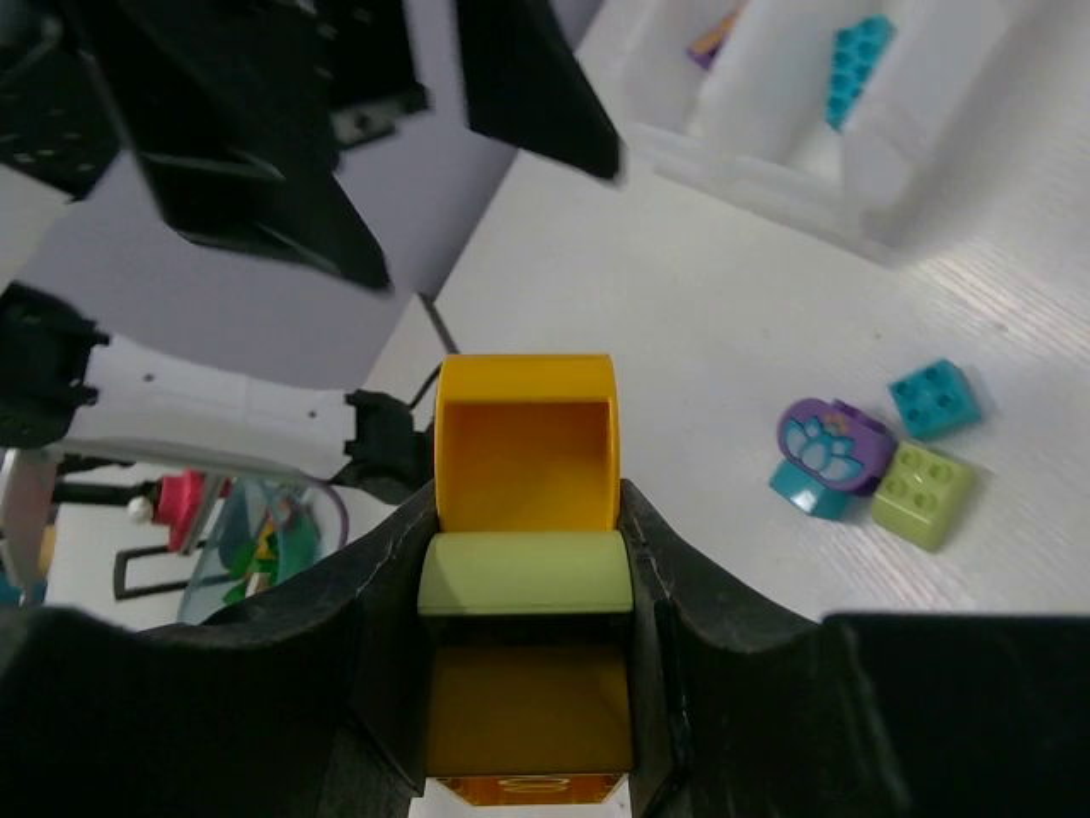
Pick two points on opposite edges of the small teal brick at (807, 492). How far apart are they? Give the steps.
Physical size ≈ 4.3 cm
Edge pixels: (774, 474), (844, 513)
Size in pixels = √((844 − 774)² + (513 − 474)²) = 80 px
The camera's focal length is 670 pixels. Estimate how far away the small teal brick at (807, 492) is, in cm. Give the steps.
Distance from the camera = focal length × physical size / size in pixels = 670 × 4.3 / 80 = 36.0 cm
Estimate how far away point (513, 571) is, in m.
0.103
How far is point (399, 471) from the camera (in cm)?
58.7
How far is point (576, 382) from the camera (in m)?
0.123
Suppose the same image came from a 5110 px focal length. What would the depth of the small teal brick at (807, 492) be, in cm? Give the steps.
Distance from the camera = focal length × physical size / size in pixels = 5110 × 4.3 / 80 = 274.7 cm
